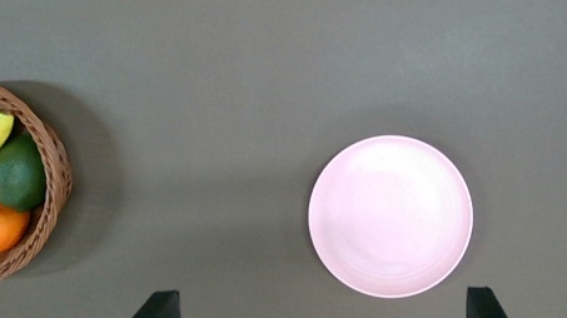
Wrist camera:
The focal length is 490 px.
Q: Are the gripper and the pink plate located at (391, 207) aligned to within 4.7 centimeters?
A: no
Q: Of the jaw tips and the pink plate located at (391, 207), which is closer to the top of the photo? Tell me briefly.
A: The pink plate located at (391, 207) is closer to the top edge than the jaw tips.
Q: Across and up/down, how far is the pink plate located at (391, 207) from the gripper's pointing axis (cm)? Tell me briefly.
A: The gripper should go 5.8 centimeters right and 9.6 centimeters down.
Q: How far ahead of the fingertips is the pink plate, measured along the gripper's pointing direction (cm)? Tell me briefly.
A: 42.3 centimeters.
